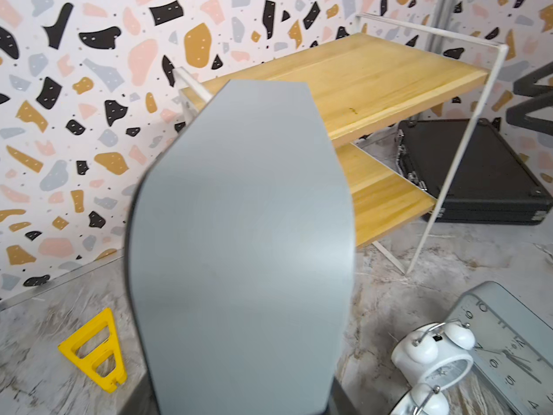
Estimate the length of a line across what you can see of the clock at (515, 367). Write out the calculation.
True size ≈ 11.0 cm
Opposite edges: (494, 393), (550, 327)
Apparent size = √((550 - 494)² + (393 - 327)²) = 87 px
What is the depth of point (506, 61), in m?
0.645
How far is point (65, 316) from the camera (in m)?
0.549
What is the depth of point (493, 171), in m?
0.601
